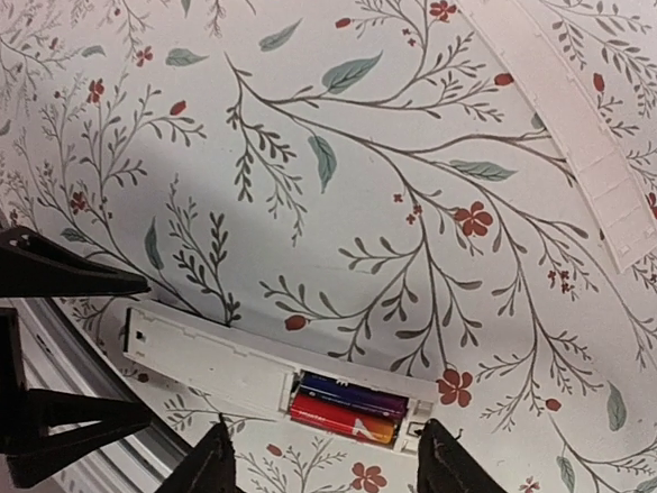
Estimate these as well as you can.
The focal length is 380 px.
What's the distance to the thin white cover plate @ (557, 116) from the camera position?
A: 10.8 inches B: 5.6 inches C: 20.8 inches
B: 5.6 inches
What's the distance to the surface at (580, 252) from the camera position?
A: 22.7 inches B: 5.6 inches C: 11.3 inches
B: 5.6 inches
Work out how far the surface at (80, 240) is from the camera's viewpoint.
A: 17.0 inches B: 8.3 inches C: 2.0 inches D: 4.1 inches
B: 8.3 inches
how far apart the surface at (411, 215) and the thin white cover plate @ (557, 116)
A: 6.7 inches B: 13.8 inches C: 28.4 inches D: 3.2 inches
D: 3.2 inches
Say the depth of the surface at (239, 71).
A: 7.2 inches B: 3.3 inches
A: 7.2 inches
